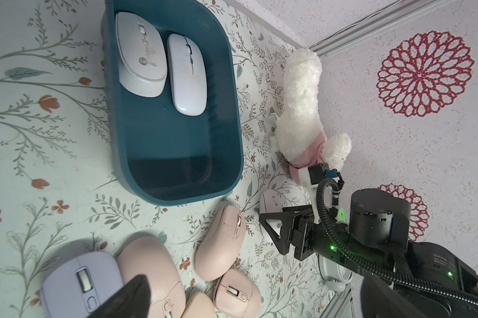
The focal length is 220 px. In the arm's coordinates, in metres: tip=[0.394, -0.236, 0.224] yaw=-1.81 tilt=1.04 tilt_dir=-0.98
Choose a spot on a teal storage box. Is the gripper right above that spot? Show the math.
Teal storage box: pixel (177, 155)
Where the gripper would land: (108, 243)
Gap right in the image ≈ 0.070 m
Gap up in the image ≈ 0.105 m
Image right, in the arm's axes = (cos(yaw), sin(yaw)) = (cos(-1.81), sin(-1.81)) = (-0.237, -0.972)
Image up, in the arm's axes = (-sin(yaw), cos(yaw)) = (0.972, -0.237)
Move = gap right × image right + gap up × image up = 0.070 × (-0.237, -0.972) + 0.105 × (0.972, -0.237) = (0.085, -0.093) m
Goal = tip + move = (0.394, -0.236) + (0.085, -0.093) = (0.479, -0.329) m
Length of the move = √(0.085² + (-0.093)²) = 0.126 m
Lined up (within 0.02 m)? 0.126 ≥ 0.02, so no
